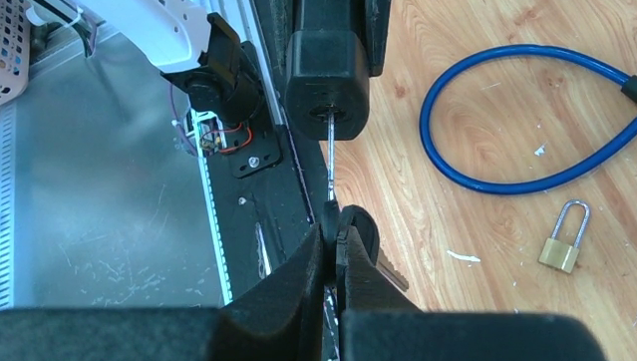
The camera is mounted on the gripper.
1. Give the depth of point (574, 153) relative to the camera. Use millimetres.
417 millimetres.
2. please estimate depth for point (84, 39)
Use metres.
0.757 metres.
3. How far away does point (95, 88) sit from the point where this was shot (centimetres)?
72.6 centimetres.
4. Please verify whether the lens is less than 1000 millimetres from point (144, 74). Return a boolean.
True
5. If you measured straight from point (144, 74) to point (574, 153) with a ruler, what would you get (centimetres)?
61.5 centimetres.
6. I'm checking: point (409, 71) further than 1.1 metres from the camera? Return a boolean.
False
